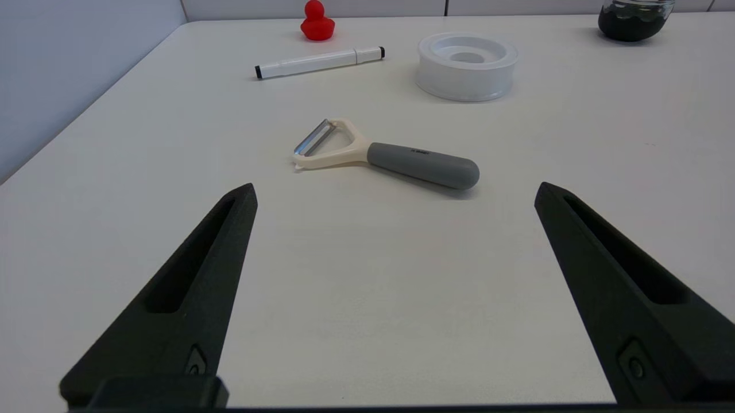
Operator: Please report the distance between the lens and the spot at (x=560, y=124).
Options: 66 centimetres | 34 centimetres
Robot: 34 centimetres
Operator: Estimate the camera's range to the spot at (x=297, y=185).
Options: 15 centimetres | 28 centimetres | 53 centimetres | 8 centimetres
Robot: 28 centimetres
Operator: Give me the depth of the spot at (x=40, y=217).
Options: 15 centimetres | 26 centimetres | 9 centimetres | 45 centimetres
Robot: 26 centimetres
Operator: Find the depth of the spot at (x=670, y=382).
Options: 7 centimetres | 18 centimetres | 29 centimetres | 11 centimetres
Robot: 7 centimetres
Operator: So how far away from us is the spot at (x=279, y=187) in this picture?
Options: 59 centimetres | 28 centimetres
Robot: 28 centimetres
